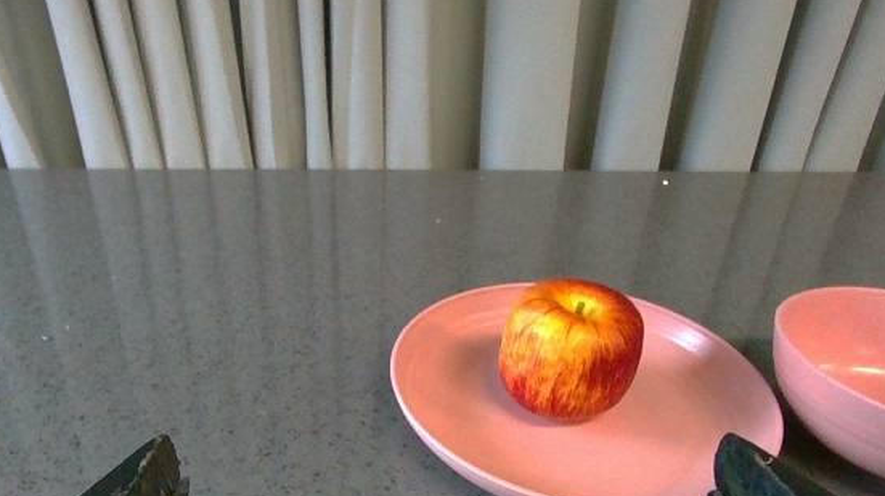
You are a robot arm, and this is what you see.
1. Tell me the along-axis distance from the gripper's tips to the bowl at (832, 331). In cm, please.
22.8
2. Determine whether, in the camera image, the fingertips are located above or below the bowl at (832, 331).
Below
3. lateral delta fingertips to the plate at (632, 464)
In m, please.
right by 0.115
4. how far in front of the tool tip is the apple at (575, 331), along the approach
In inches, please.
7.0
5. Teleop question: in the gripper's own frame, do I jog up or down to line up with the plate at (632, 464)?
down
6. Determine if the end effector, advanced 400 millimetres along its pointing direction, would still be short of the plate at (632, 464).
No
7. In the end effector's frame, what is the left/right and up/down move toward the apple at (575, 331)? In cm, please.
right by 8.5 / down by 9.0
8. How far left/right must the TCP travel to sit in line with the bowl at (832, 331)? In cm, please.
right by 25.0
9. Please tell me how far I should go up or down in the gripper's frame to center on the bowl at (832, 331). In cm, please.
down by 12.1
